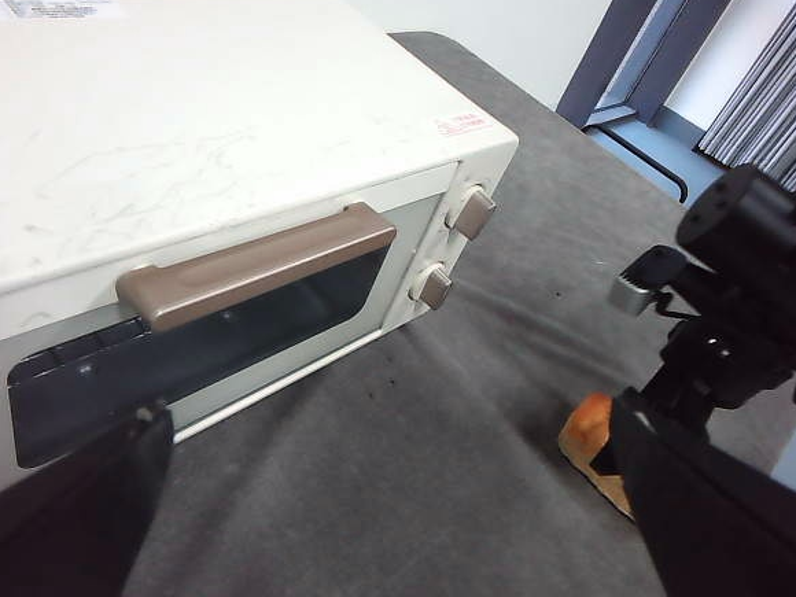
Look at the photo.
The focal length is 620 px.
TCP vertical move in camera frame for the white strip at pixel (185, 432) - Down
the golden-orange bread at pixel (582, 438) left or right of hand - Right
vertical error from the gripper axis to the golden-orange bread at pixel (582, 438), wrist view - 22.1 cm down
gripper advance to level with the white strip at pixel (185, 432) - 21.8 cm
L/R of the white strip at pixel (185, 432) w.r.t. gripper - Left
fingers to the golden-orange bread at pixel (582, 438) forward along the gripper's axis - 30.2 cm
